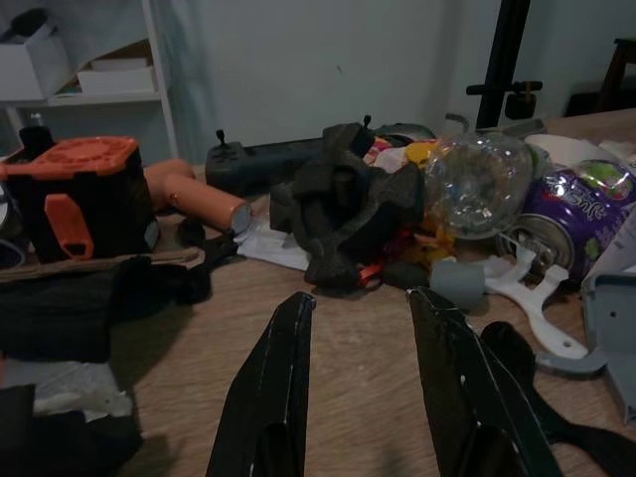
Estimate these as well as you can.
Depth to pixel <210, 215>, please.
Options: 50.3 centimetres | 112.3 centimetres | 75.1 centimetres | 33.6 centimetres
33.6 centimetres
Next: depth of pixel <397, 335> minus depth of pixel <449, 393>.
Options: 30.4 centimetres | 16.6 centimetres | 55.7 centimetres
16.6 centimetres
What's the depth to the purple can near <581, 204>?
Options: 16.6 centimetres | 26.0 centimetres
26.0 centimetres
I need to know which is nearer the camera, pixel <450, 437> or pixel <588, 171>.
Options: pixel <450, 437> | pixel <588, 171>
pixel <450, 437>
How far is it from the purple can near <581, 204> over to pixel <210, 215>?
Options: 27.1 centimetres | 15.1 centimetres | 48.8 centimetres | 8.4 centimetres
27.1 centimetres
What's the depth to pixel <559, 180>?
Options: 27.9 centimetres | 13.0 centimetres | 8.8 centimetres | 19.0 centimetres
27.9 centimetres
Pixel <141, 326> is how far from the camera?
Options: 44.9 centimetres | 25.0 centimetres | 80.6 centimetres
25.0 centimetres
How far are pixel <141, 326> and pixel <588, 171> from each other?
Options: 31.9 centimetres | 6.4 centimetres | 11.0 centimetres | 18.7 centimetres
31.9 centimetres
